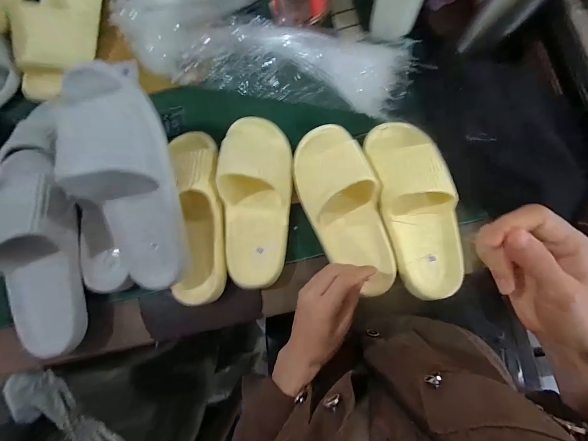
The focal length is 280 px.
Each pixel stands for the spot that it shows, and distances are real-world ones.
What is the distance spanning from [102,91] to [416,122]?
402mm

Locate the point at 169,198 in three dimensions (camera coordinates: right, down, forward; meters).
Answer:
(-0.157, -0.028, 0.354)

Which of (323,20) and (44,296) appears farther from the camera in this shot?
(323,20)

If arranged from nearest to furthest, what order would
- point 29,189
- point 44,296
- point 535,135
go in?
point 535,135 → point 44,296 → point 29,189

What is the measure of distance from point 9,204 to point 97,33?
1.028ft

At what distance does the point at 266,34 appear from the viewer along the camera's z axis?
0.465m

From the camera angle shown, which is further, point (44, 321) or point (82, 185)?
point (44, 321)

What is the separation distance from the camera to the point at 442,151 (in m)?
0.387

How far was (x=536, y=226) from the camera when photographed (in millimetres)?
202

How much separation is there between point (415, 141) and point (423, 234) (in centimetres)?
13.1

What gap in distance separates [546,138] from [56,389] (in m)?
0.792

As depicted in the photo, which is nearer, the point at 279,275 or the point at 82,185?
the point at 82,185

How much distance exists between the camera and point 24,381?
435 millimetres

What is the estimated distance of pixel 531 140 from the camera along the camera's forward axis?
0.348m

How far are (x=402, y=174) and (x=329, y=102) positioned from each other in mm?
162

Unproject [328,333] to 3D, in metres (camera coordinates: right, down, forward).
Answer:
(0.037, 0.122, 0.303)

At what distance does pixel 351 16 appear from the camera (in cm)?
47.4

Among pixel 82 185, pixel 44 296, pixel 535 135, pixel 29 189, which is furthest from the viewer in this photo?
pixel 29 189

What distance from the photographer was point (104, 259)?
42.0 cm

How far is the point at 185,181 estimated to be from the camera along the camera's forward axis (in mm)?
367

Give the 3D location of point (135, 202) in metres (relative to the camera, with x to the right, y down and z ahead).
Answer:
(-0.193, -0.022, 0.344)

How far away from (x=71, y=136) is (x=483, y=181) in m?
0.495

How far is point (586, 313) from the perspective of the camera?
0.204 metres
